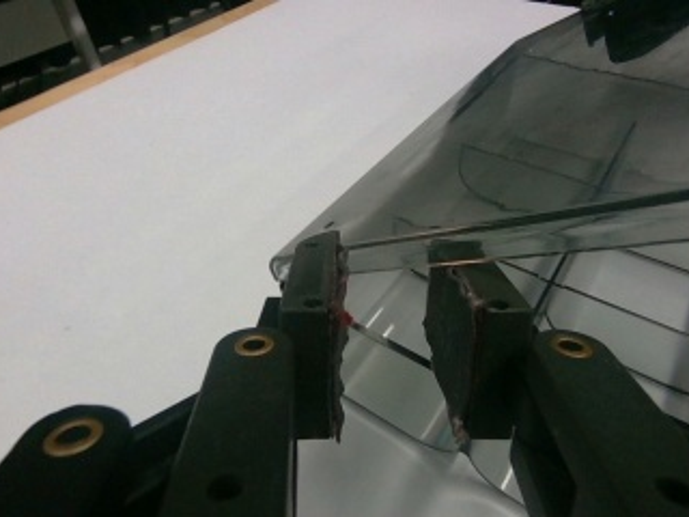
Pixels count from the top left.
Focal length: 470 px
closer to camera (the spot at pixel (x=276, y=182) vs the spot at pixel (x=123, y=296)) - The spot at pixel (x=123, y=296).
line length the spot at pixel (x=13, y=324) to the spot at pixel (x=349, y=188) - 6.2 inches.
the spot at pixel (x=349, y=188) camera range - 9.3 inches.
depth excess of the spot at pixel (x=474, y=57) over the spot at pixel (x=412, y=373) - 7.1 inches.
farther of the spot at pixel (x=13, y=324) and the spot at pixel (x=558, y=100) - The spot at pixel (x=558, y=100).
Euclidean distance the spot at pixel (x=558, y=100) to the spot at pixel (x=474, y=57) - 5.3 inches.
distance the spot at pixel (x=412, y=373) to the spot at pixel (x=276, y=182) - 5.1 inches.
